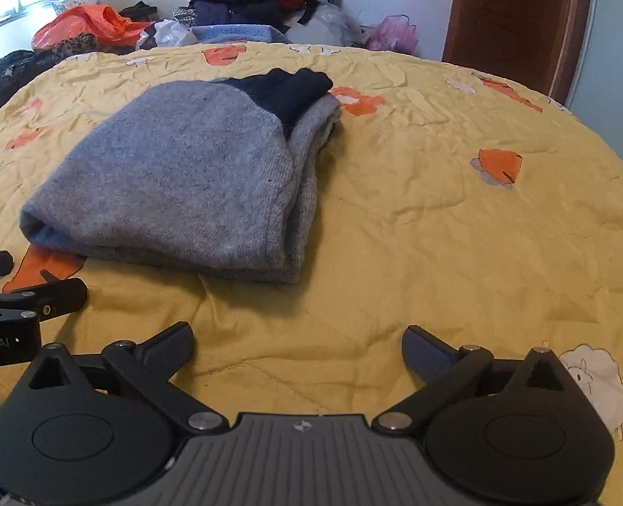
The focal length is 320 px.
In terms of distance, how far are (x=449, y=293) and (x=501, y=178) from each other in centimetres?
16.4

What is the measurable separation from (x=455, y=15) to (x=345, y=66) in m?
2.01

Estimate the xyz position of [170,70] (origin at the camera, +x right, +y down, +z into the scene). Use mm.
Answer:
(-245, -321, 462)

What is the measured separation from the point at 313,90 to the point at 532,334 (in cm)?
24.5

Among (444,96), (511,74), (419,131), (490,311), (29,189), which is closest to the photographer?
(490,311)

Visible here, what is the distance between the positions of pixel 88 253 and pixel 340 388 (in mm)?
166

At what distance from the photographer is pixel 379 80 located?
0.44 m

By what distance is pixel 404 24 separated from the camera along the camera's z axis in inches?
62.17

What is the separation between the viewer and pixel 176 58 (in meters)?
0.49

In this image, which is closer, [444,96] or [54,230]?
[54,230]

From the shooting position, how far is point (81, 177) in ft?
0.61

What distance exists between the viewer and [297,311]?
15.8cm

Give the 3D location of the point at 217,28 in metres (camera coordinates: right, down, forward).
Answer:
(-0.283, -0.691, 0.785)

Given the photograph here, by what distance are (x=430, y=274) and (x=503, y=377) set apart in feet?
0.35

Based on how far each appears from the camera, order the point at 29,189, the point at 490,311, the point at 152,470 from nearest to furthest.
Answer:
1. the point at 152,470
2. the point at 490,311
3. the point at 29,189

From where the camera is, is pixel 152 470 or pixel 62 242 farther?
pixel 62 242

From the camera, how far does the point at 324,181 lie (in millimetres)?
235

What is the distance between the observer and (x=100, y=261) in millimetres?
170

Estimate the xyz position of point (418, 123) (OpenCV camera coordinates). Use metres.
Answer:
(0.122, -0.146, 0.332)

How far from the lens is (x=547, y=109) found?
0.49 m

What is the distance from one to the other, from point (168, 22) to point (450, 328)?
1012 millimetres

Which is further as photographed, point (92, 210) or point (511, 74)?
point (511, 74)

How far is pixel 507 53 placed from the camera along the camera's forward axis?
1.70m
